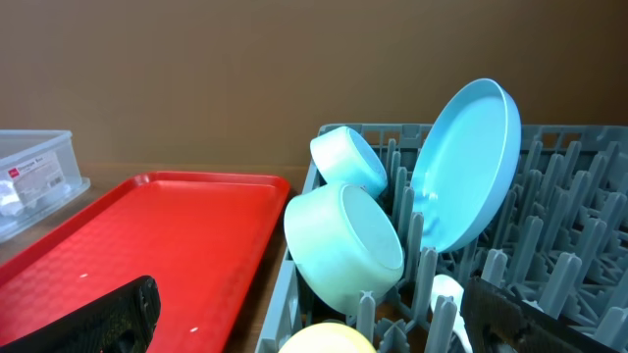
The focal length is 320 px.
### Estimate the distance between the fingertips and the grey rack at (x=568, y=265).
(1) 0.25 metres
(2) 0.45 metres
1

